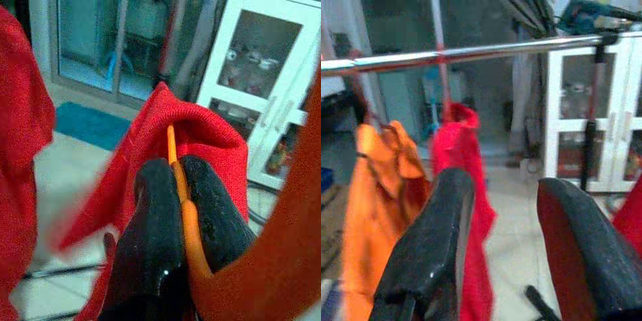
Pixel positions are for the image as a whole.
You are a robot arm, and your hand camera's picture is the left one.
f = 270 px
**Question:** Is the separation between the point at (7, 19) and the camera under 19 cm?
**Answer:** nope

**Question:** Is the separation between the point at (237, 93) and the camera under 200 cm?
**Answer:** yep

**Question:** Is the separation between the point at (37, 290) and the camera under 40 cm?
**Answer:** nope

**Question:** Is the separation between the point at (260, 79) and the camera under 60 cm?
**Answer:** nope

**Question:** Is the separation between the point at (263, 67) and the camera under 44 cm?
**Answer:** nope

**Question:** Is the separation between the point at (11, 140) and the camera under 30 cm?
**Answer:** nope

